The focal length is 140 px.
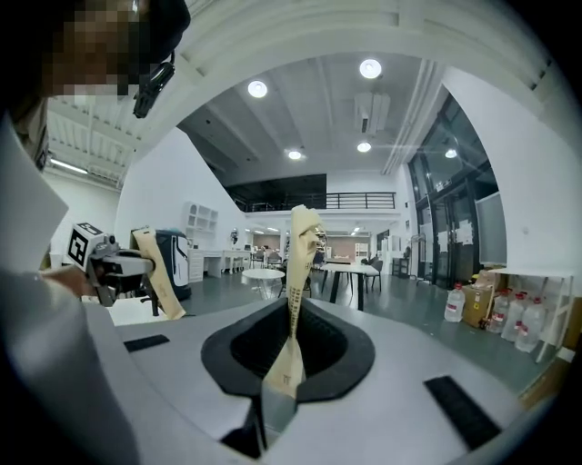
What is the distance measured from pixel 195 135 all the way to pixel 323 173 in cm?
684.1

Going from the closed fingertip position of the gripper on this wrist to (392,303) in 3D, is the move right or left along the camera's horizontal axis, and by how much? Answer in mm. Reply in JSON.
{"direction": "right", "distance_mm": 1908}

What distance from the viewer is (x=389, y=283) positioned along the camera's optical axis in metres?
3.57

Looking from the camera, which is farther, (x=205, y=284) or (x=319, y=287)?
(x=319, y=287)

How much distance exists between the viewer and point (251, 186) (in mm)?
8413

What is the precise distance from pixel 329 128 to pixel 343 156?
66.47 inches

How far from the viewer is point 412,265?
391.3cm

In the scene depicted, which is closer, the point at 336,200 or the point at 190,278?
the point at 190,278

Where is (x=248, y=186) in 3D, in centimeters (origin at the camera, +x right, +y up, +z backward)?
(-290.4, 286.1, -839.8)

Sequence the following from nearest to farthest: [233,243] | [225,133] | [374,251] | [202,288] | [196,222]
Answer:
[202,288]
[196,222]
[233,243]
[225,133]
[374,251]

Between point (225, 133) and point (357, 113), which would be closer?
point (357, 113)

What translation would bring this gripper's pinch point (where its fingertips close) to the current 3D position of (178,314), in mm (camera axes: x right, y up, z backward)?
(-253, -137, -120)

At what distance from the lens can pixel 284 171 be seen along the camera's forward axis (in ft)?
23.19

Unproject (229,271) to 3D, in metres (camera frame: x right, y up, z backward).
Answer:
(-2.084, -1.319, -4.130)

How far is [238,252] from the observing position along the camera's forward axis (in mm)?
4389

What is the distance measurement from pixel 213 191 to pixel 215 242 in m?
1.58

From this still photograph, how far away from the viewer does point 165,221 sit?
7.905 feet

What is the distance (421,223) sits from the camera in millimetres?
3853

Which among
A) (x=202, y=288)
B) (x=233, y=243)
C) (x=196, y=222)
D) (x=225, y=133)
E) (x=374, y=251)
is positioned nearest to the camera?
(x=202, y=288)

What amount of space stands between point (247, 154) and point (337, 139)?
4848 mm

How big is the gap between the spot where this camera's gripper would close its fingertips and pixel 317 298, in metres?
2.86

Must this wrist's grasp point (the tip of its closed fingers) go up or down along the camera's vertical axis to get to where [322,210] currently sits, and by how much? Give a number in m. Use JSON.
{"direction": "up", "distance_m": 0.982}

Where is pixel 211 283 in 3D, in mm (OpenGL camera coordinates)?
(-1924, -1247, -2811)

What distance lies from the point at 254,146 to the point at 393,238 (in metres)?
8.11

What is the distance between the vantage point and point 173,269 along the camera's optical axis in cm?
158.6

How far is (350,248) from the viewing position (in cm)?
874.0

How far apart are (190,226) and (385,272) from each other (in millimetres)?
7247
